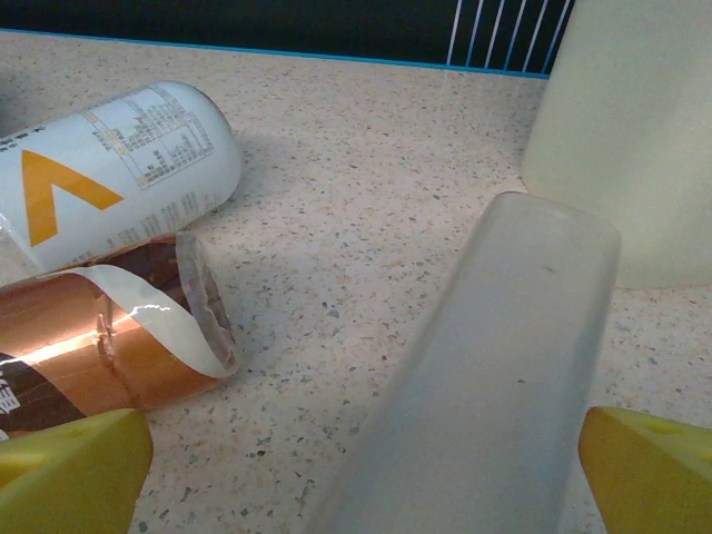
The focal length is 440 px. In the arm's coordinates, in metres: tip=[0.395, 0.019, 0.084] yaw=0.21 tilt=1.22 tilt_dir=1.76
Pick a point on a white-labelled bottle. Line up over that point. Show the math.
White-labelled bottle: pixel (111, 167)
Going straight down, the gripper lands at: (349, 523)
Offset right in the picture ≈ -0.101 m
Offset up in the picture ≈ 0.111 m
Picture right, in the arm's axes = (cos(yaw), sin(yaw)) = (cos(0.21), sin(0.21)) = (0.978, 0.208)
Picture up, in the arm's axes = (-sin(yaw), cos(yaw)) = (-0.208, 0.978)
Move = offset right × picture right + offset up × picture up = -0.101 × (0.978, 0.208) + 0.111 × (-0.208, 0.978) = (-0.122, 0.088) m
Goal = tip + move = (0.395, 0.019) + (-0.122, 0.088) = (0.273, 0.107) m
Length of the move = √((-0.122)² + 0.088²) = 0.150 m
Lined up before the move (within 0.02 m)? 0.150 ≥ 0.02, so no
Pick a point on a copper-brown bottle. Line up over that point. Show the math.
Copper-brown bottle: pixel (100, 345)
Going straight down, the gripper lands at: (349, 523)
Offset right in the picture ≈ -0.074 m
Offset up in the picture ≈ 0.030 m
Picture right, in the arm's axes = (cos(yaw), sin(yaw)) = (cos(0.21), sin(0.21)) = (0.978, 0.208)
Picture up, in the arm's axes = (-sin(yaw), cos(yaw)) = (-0.208, 0.978)
Move = offset right × picture right + offset up × picture up = -0.074 × (0.978, 0.208) + 0.030 × (-0.208, 0.978) = (-0.079, 0.014) m
Goal = tip + move = (0.395, 0.019) + (-0.079, 0.014) = (0.316, 0.033) m
Length of the move = √((-0.079)² + 0.014²) = 0.080 m
Lined up before the move (within 0.02 m)? 0.080 ≥ 0.02, so no
